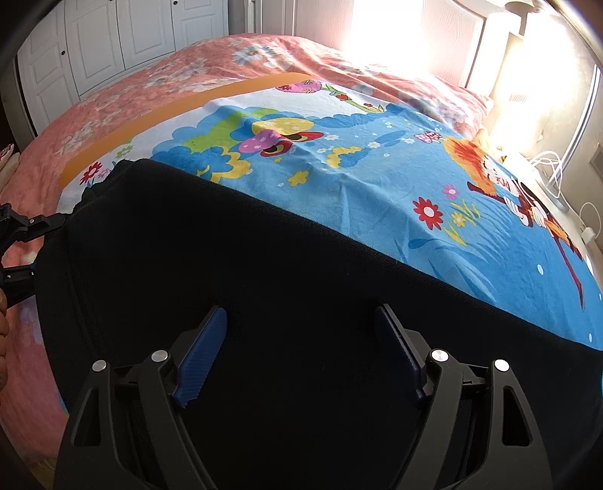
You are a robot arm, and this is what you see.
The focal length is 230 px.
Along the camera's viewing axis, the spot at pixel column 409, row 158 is 235 mm out.
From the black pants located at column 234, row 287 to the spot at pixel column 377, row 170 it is 180 mm.
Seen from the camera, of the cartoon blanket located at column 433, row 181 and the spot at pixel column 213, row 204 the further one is the cartoon blanket located at column 433, row 181.
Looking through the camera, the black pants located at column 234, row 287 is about 121 mm away.
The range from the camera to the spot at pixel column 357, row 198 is 185 mm.
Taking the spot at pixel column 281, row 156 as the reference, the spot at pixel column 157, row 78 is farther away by 338 mm.
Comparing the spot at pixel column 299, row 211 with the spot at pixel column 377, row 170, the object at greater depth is the spot at pixel column 377, row 170.
